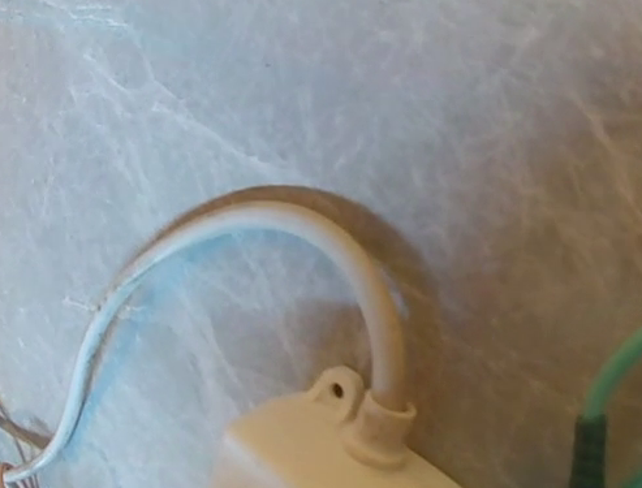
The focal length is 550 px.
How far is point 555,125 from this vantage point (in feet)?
0.308

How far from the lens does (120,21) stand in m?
0.166

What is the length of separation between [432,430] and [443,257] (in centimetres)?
3.8

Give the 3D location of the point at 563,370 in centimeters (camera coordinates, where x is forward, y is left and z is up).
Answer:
(9.6, -4.7, -2.4)

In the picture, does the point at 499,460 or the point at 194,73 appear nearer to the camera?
the point at 499,460

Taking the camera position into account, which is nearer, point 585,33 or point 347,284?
point 585,33

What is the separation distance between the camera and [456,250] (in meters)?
0.107

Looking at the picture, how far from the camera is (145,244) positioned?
0.162 meters

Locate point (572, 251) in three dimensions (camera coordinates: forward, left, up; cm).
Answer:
(9.5, -4.7, -0.1)

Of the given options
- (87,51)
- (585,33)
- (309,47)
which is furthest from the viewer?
(87,51)

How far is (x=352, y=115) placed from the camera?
118mm

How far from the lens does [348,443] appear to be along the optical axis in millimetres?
102

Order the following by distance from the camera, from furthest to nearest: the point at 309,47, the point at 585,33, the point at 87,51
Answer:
the point at 87,51 > the point at 309,47 > the point at 585,33

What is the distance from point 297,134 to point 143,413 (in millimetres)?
106

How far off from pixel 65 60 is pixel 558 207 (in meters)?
0.182

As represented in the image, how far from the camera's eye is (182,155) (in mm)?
149

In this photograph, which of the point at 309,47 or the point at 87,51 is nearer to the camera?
the point at 309,47

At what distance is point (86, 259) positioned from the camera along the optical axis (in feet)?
0.600

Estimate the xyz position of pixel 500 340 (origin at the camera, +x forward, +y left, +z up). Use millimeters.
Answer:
(103, -36, -19)

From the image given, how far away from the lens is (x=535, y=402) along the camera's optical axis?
100 millimetres

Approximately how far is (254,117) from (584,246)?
0.082 metres

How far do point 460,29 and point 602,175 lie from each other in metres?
0.040

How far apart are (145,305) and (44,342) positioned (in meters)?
0.081
